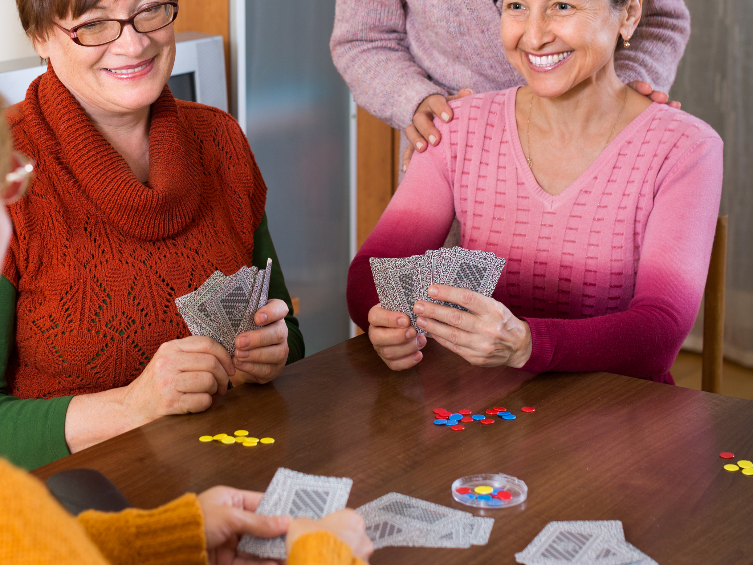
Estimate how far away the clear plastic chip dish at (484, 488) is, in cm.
129.6
